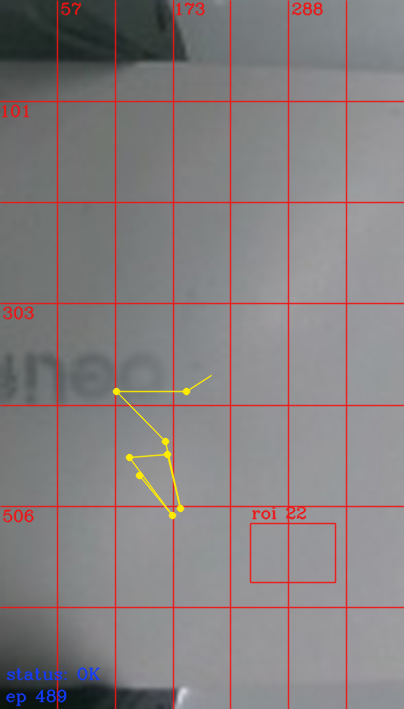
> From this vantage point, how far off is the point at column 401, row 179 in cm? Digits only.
8.3
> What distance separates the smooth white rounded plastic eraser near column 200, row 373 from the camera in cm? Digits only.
8.2
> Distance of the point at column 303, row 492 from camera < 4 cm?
no
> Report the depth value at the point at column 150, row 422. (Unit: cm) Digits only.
8.2
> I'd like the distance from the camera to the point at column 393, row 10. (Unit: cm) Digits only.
11.5
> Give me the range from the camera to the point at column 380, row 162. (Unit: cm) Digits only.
8.3
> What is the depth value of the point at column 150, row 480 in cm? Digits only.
8.3
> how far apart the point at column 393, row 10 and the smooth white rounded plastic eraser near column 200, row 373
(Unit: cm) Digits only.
6.3
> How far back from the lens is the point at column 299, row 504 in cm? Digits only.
8.5
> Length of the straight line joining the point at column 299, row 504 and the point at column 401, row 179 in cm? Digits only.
3.2
